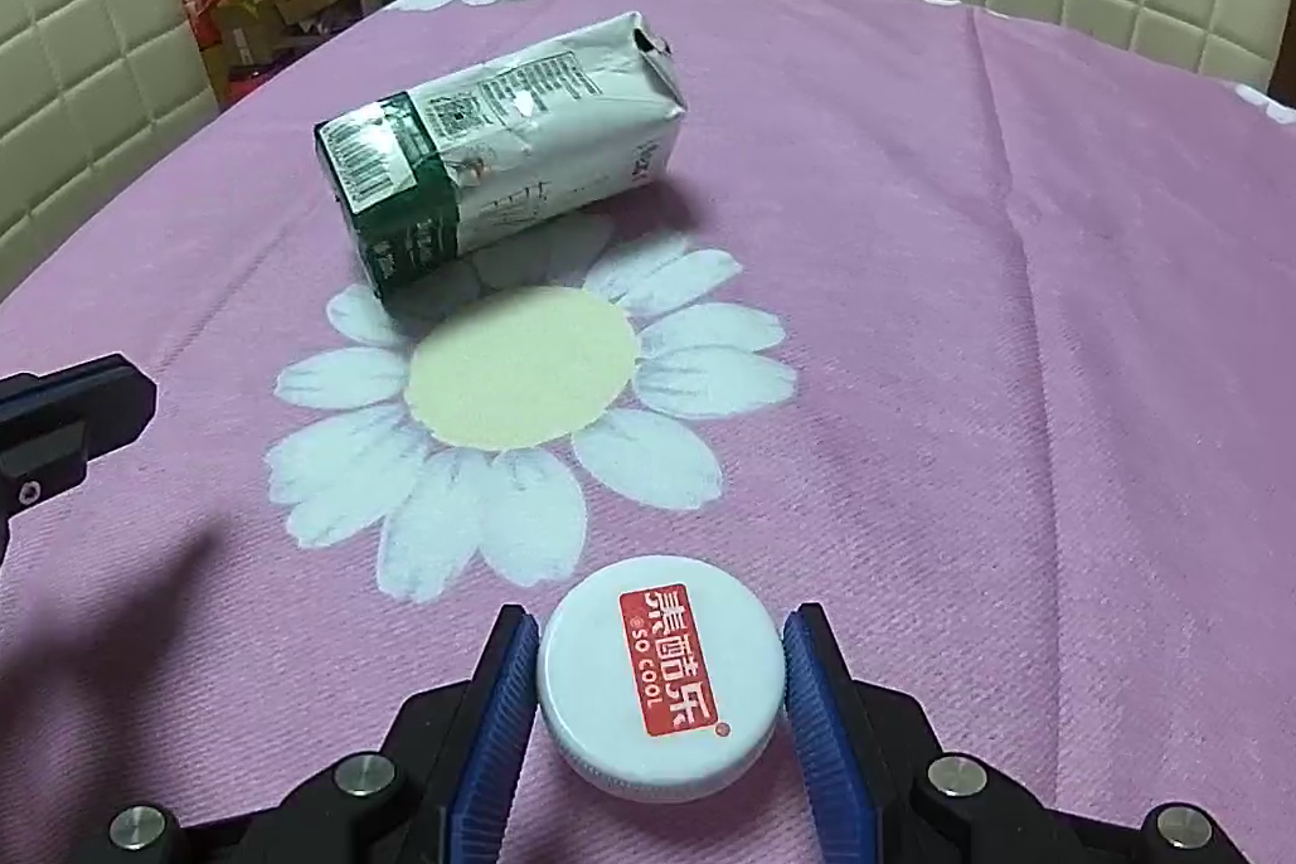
### Is a rightward move in the image the correct choice for getting from the printed white daisy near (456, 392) to the cap near (659, 664)?
yes

### If the printed white daisy slides right in the image, does the sideways gap between it and the cap near (659, 664) get smaller?
yes

### Tearing strips off a print of this image starting at its top, which of the cap near (659, 664) or the printed white daisy is torn away first?
the printed white daisy

### Cropping slivers off the image's upper edge, which object is lost sooner, the cap near (659, 664) or the printed white daisy?
the printed white daisy

### Suppose the printed white daisy and the cap near (659, 664) were shifted, keeping their distances from the camera, so it looked straight through both. Which would be at the back, the printed white daisy or the cap near (659, 664)?
the printed white daisy

